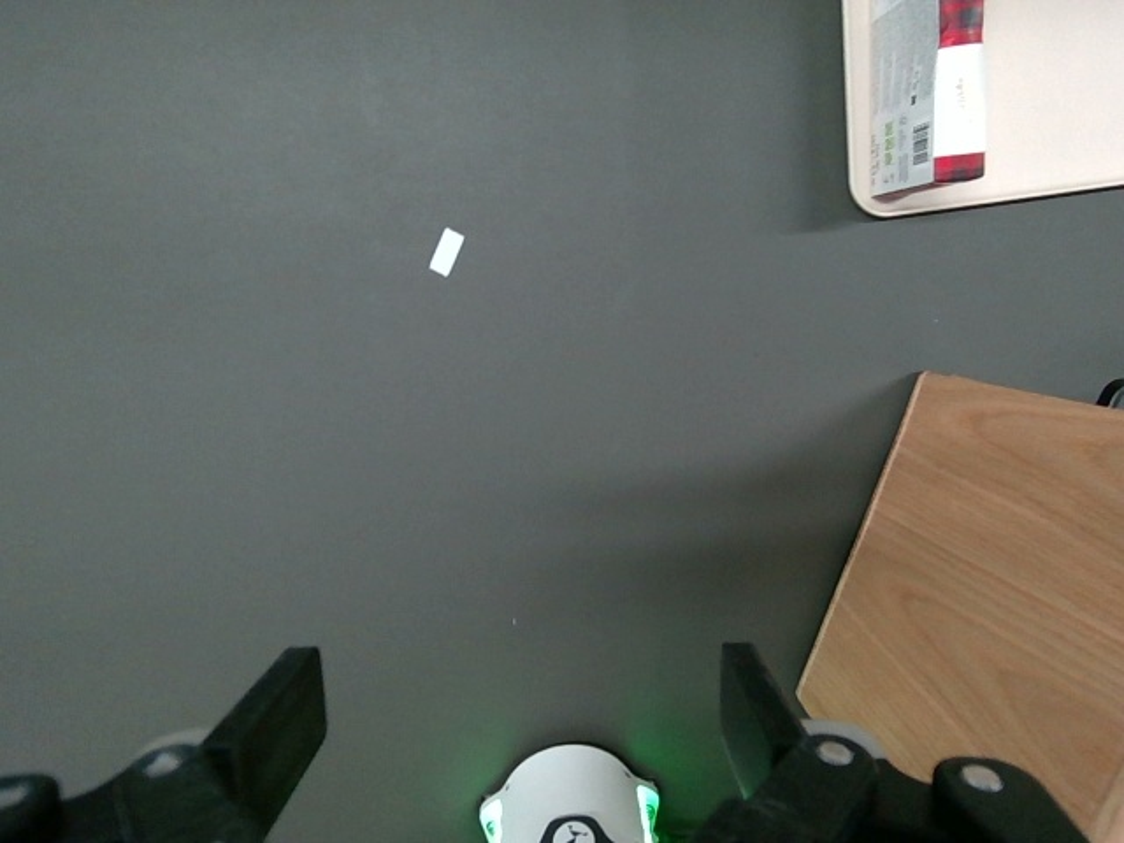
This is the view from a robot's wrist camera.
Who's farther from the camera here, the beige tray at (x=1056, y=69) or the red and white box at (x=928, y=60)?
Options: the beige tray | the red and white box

the beige tray

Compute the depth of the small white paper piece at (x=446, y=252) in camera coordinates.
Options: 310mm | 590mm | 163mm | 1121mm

590mm

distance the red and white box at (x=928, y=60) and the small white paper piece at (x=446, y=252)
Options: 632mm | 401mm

401mm

